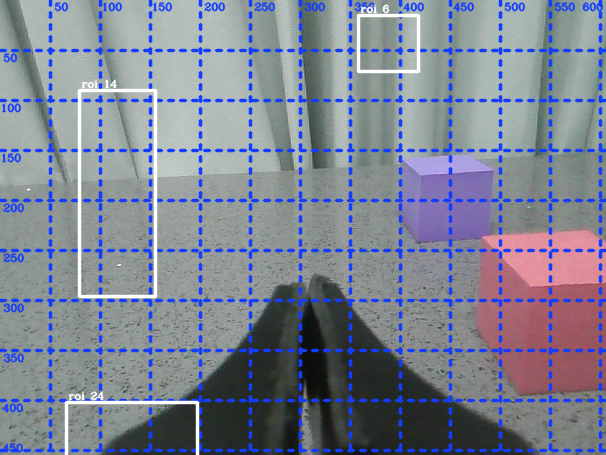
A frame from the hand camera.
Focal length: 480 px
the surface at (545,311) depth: 9 in
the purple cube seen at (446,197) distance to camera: 15 in
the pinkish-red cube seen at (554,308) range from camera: 9 in
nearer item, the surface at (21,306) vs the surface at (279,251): The surface at (21,306)
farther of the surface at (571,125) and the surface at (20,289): The surface at (571,125)
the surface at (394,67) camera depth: 25 in
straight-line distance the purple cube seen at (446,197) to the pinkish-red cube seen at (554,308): 7 in
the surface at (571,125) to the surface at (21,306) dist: 26 in
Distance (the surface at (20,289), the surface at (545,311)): 14 in
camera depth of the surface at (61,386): 10 in
